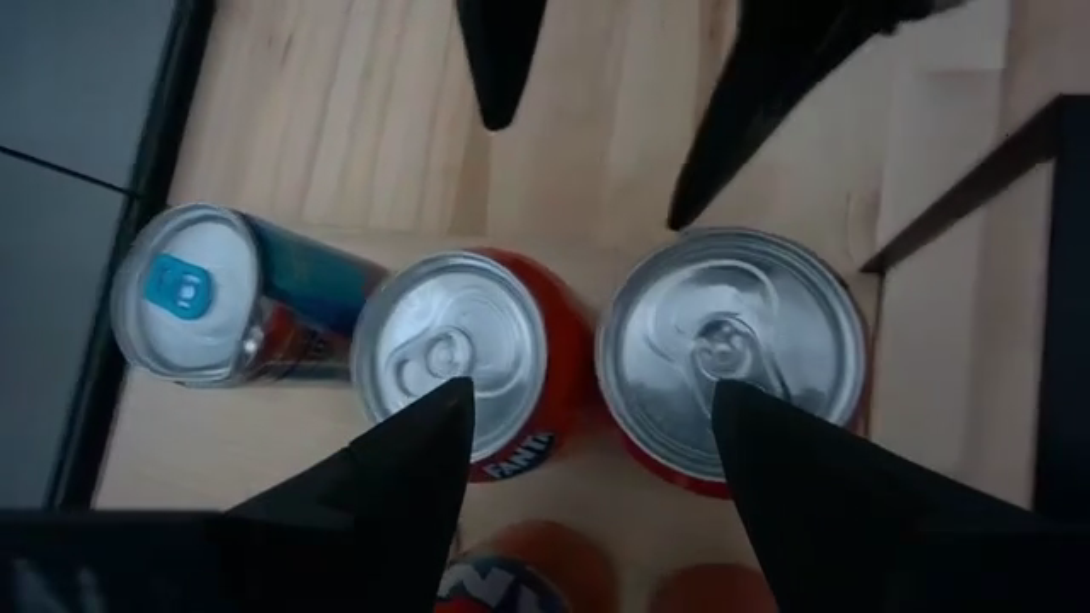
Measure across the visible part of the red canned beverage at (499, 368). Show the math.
Physical size ~ 6.7 cm
Edges: (375, 294), (577, 415)
Size in the image = sqrt((577 - 375)**2 + (415 - 294)**2) = 235 px
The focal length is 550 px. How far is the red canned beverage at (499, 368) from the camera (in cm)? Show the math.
Distance from the camera = focal length * physical size / size in the image = 550 * 6.7 / 235 = 15.7 cm
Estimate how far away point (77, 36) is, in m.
0.457
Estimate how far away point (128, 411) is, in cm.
34.8
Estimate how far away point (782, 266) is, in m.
0.124
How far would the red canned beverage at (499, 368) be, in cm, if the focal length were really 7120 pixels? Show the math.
Distance from the camera = focal length * physical size / size in the image = 7120 * 6.7 / 235 = 203.0 cm
